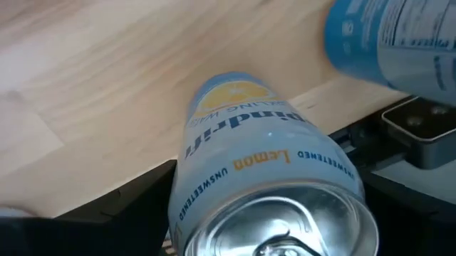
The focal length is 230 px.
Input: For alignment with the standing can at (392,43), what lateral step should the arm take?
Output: Centering the tool tip on the standing can at (392,43) calls for a sideways translation of 63 mm to the right.
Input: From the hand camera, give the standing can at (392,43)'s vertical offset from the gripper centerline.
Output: Looking through the wrist camera, the vertical separation between the gripper's forward line and the standing can at (392,43) is 57 mm up.
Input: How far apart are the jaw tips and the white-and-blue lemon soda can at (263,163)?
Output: The gap from the gripper tips to the white-and-blue lemon soda can at (263,163) is around 49 mm.
